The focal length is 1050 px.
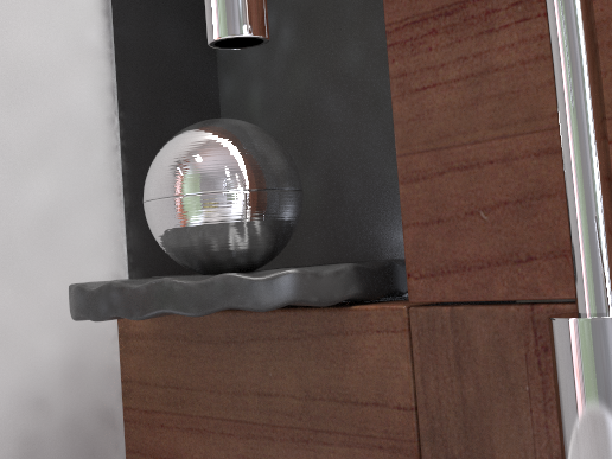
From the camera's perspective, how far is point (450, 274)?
549 millimetres

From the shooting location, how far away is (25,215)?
0.77 meters

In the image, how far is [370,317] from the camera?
60 cm

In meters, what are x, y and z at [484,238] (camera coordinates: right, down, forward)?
(0.09, 0.00, 0.53)

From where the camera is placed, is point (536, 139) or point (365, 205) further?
point (365, 205)

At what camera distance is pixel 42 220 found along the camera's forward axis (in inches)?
30.7

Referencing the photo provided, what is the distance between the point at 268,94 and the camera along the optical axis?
0.85 metres

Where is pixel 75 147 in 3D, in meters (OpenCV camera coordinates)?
(-0.18, -0.06, 0.80)

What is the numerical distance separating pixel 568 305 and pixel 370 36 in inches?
12.6

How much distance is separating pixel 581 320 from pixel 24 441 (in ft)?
1.58

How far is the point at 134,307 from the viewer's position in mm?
599

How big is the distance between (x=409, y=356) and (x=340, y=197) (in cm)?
23

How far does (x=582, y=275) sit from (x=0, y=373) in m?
0.47

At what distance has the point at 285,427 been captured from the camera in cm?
66

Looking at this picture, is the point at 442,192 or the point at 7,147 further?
the point at 7,147

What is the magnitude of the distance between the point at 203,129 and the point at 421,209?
0.54 feet

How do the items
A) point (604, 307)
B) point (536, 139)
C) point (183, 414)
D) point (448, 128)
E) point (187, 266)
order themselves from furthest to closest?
1. point (183, 414)
2. point (187, 266)
3. point (448, 128)
4. point (536, 139)
5. point (604, 307)

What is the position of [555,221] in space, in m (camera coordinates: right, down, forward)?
(0.12, 0.00, 0.50)

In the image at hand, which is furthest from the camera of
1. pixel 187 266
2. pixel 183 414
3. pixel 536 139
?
pixel 183 414

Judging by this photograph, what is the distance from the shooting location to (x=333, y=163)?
789 millimetres

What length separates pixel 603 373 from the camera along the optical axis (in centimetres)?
40

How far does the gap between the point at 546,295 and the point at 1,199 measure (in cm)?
42

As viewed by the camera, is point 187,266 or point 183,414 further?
point 183,414
